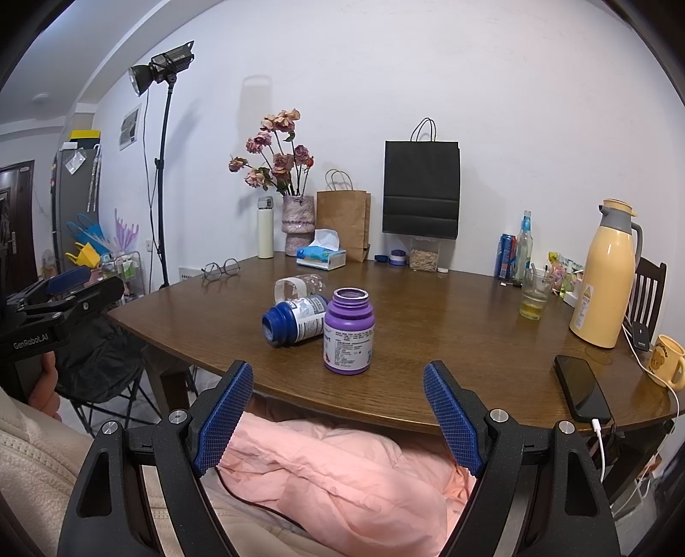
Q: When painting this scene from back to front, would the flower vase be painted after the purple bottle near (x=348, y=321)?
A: No
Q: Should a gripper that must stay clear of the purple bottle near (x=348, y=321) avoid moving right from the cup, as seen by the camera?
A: No
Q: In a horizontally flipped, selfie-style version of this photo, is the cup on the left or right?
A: Left
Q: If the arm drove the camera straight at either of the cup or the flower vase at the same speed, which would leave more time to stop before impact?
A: The flower vase
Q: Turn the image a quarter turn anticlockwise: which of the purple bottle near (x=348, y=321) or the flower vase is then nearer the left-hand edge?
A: The flower vase
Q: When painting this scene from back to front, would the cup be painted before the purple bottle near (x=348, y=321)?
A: Yes
